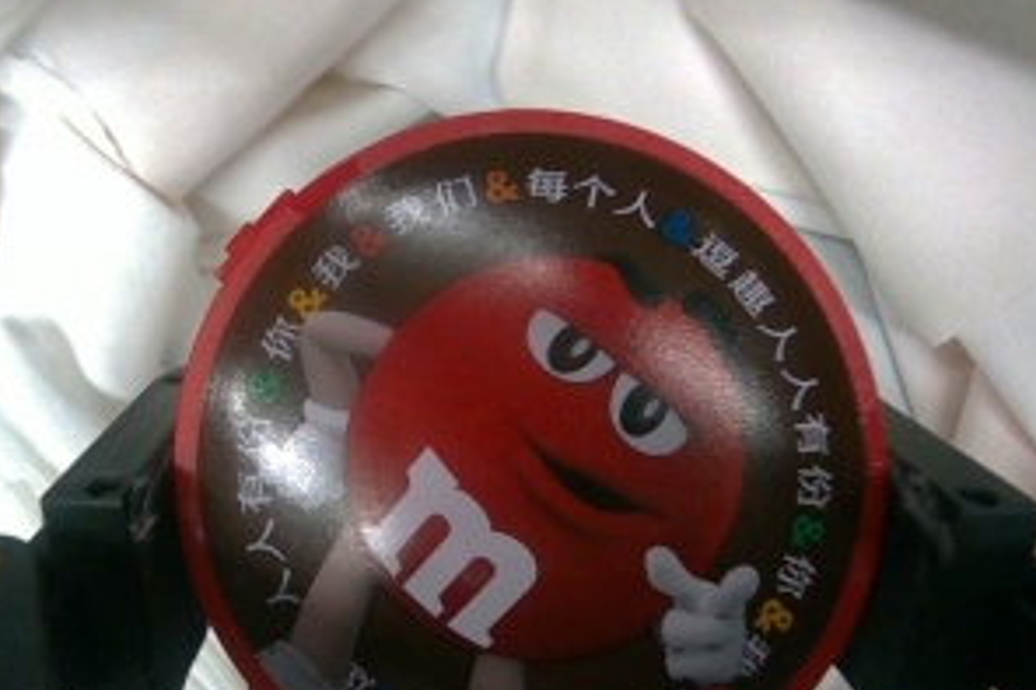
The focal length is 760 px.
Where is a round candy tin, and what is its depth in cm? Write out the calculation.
Pixel: (530, 460)
Edge pixels: (176, 451), (883, 451)
Size in pixels = 883 - 176 = 707 px
Real size ≈ 7.2 cm
Distance = focal length × real size / size in pixels = 760 × 7.2 / 707 = 7.7 cm
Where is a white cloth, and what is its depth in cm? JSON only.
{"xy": [918, 92], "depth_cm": 15.9}
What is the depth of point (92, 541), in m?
0.070
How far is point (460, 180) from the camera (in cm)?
7.7
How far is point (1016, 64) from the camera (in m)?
0.149
